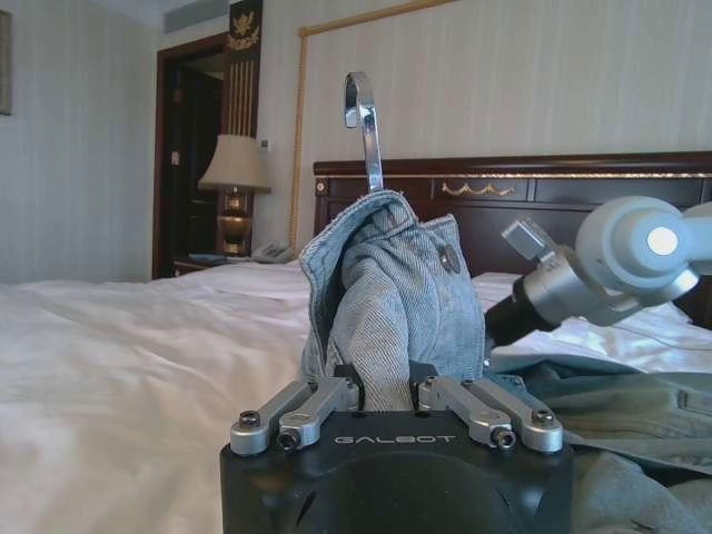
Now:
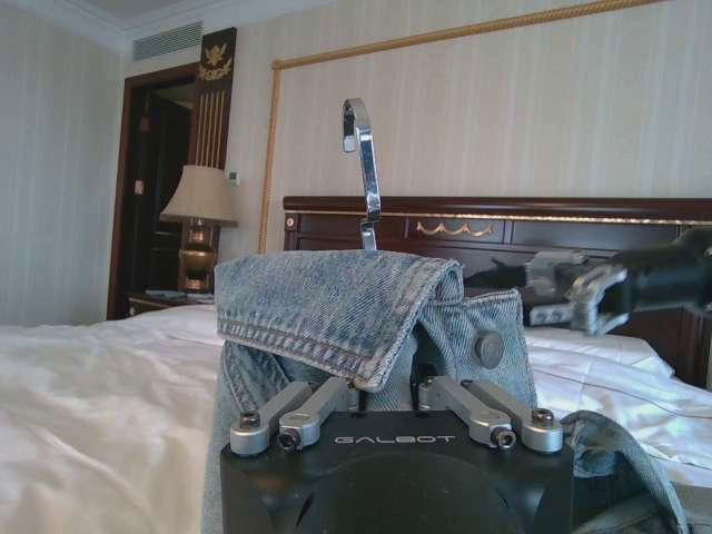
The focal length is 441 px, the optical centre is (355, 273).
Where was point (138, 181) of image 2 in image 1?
[174, 152]
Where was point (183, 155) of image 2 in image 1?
[216, 125]
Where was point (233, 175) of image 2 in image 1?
[264, 142]
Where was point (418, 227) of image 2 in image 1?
[444, 188]
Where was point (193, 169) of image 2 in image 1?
[226, 139]
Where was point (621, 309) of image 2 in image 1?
moved
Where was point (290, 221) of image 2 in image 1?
[321, 186]
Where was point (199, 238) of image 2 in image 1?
[235, 204]
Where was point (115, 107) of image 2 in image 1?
[149, 80]
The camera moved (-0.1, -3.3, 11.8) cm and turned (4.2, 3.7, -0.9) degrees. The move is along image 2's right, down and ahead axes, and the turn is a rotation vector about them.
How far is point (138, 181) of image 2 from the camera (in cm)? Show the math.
In image 1: (174, 152)
Lens distortion: small
Without the rotation = (174, 152) rotated by (-4.2, -3.7, 0.9) degrees = (145, 180)
Shift in x = 145 − 138 = 7 px, too small to triangulate
Estimated depth ≈ 333.5 cm
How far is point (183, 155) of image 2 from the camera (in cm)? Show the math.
In image 1: (216, 125)
Lens distortion: small
Without the rotation = (216, 125) rotated by (-4.2, -3.7, 0.9) degrees = (190, 155)
Shift in x = 190 − 183 = 7 px, too small to triangulate
Estimated depth ≈ 355.8 cm
